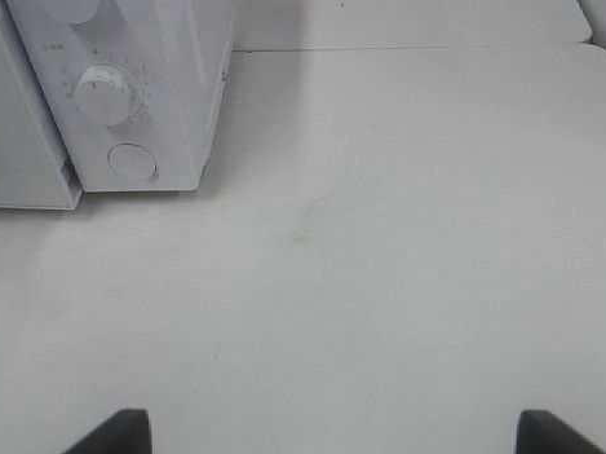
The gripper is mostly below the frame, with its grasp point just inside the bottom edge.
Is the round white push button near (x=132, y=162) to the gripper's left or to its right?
left
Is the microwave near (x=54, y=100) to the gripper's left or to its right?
left
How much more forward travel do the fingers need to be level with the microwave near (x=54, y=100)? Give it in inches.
14.8
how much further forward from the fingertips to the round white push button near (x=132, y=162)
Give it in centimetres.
39.9
